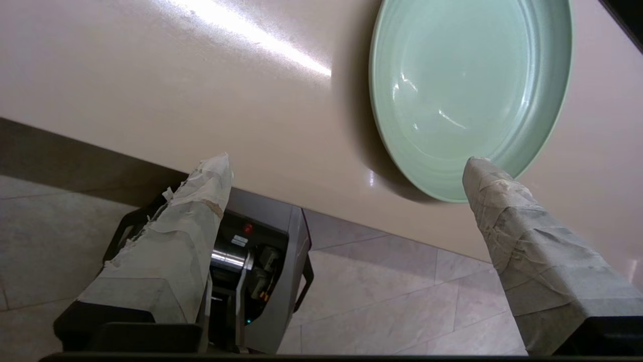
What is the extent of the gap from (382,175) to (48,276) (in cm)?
108.4

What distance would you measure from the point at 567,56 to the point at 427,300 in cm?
161.0

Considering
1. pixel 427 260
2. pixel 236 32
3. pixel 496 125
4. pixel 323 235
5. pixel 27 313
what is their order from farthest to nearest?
pixel 427 260
pixel 323 235
pixel 27 313
pixel 496 125
pixel 236 32

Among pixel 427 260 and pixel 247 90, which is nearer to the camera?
pixel 247 90

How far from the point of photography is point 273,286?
0.970 metres

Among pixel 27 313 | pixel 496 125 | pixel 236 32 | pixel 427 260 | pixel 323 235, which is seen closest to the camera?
pixel 236 32

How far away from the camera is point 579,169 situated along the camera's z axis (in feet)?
1.185

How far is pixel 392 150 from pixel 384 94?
3.7cm

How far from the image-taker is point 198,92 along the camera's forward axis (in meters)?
0.184

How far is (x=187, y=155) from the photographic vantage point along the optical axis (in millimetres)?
189

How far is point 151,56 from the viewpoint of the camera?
0.560ft

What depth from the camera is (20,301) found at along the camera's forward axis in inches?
35.26

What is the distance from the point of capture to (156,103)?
6.95 inches

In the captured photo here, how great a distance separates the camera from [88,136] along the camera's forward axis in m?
0.168

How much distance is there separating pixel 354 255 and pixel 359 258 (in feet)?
0.109

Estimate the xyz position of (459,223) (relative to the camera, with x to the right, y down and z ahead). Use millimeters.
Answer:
(124, 34, 298)

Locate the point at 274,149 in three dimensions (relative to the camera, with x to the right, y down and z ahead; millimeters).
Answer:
(-31, -23, 210)

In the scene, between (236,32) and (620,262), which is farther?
(620,262)

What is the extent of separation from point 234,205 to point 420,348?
4.738 ft

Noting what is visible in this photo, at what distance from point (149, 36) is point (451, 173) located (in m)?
0.225

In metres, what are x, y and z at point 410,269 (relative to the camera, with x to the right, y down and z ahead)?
(0.423, 0.400, 1.577)

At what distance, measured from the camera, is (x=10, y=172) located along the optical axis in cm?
83.0

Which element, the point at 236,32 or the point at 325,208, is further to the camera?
the point at 325,208
